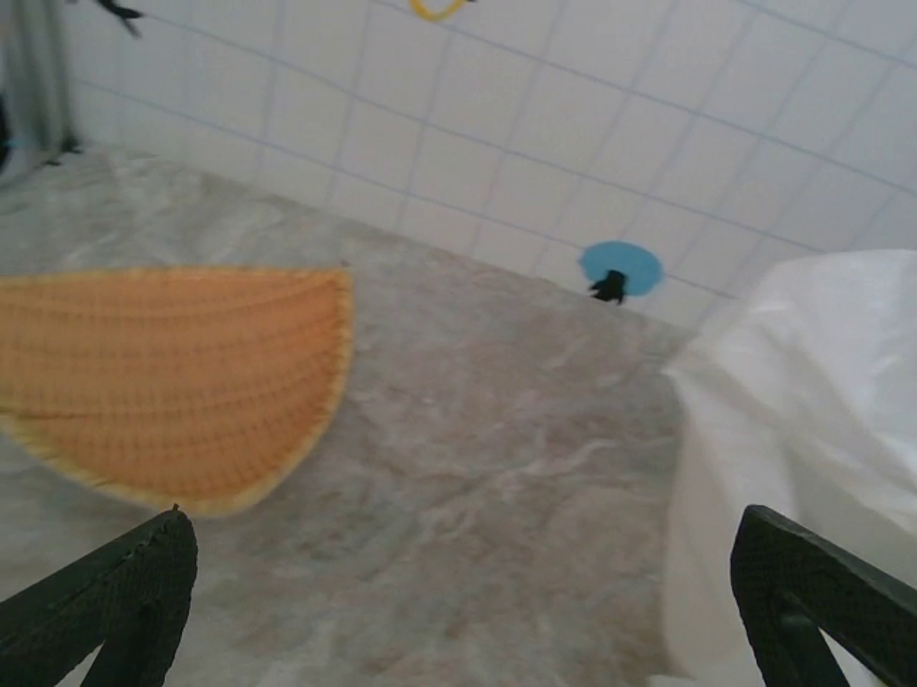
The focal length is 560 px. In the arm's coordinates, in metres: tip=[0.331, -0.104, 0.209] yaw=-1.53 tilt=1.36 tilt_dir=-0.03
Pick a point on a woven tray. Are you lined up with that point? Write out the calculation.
Woven tray: at (179, 385)
Spot straight below the gripper: below the picture
Gap right in the picture ≈ -0.116 m
Gap up in the picture ≈ 0.193 m
Picture right, in the arm's axes = (cos(yaw), sin(yaw)) = (cos(-1.53), sin(-1.53)) = (0.041, -0.999)
Picture up, in the arm's axes = (-sin(yaw), cos(yaw)) = (0.999, 0.041)
Move = gap right × picture right + gap up × picture up = -0.116 × (0.041, -0.999) + 0.193 × (0.999, 0.041) = (0.188, 0.124) m
New position = tip + move = (0.331, -0.104) + (0.188, 0.124) = (0.519, 0.020) m
Length of the move = √(0.188² + 0.124²) = 0.225 m
Lined up (within 0.02 m)? 0.225 ≥ 0.02, so no
